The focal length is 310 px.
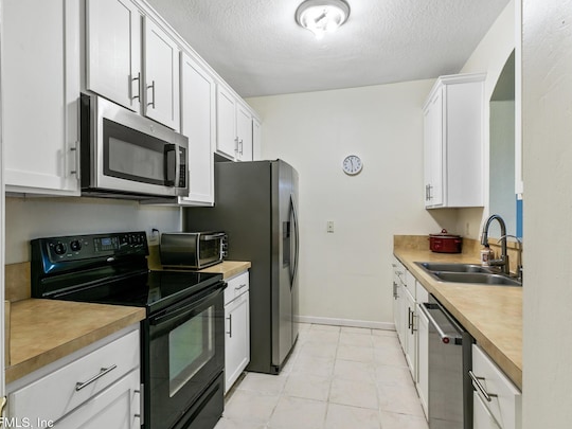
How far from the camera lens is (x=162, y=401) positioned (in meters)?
1.29

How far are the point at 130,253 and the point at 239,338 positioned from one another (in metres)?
0.97

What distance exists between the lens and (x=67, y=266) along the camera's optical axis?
146cm

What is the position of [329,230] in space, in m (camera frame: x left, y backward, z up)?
(-0.48, -3.48, -0.18)

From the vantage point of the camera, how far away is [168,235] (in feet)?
6.95

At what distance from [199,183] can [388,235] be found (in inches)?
82.4

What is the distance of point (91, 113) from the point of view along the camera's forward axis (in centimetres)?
128

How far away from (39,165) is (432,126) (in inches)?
115

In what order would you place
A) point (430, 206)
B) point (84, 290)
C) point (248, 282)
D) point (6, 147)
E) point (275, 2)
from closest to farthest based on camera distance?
point (6, 147) → point (84, 290) → point (275, 2) → point (248, 282) → point (430, 206)

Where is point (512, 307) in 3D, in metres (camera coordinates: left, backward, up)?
(-0.88, -1.24, -0.36)

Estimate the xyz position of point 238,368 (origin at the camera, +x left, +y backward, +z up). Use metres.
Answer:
(0.34, -2.21, -1.09)

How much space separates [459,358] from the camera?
1.14 metres

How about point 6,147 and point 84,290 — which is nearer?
point 6,147

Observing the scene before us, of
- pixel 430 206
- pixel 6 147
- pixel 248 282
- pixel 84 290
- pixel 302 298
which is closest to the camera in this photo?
pixel 6 147

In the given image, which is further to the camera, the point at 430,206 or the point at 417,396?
the point at 430,206

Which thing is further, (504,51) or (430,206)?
(430,206)

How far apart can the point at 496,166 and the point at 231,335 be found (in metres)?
2.33

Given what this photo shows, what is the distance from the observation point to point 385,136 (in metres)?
3.36

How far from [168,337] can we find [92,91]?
43.6 inches

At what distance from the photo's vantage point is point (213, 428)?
69.5 inches

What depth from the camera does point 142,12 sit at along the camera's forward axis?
1625 mm

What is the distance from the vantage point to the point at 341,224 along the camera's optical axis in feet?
11.3

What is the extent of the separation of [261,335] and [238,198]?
1075 millimetres
